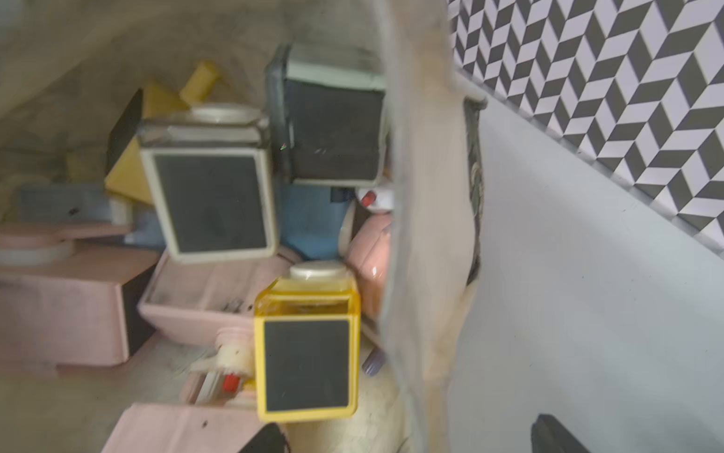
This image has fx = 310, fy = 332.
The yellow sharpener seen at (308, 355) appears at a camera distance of 13.7 centimeters.
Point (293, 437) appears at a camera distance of 18.3 centimeters.
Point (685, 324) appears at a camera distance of 24.3 centimeters.
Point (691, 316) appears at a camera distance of 24.5 centimeters.
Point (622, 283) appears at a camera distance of 27.1 centimeters.
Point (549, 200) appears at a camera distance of 31.8 centimeters.
